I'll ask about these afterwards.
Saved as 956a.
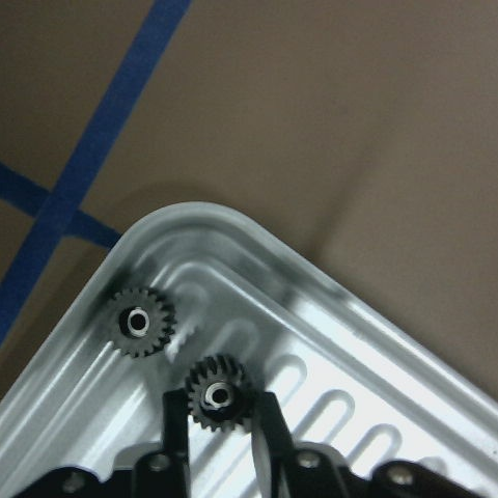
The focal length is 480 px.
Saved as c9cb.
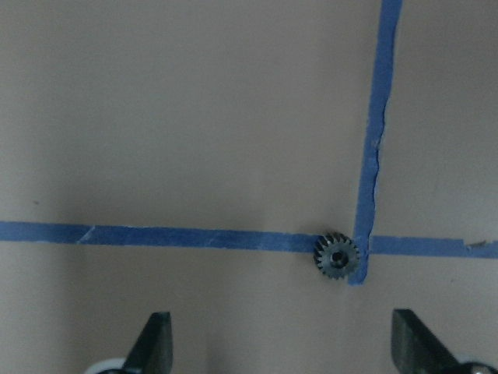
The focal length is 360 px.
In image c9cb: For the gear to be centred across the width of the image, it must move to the left.
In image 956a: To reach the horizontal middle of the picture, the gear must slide right.
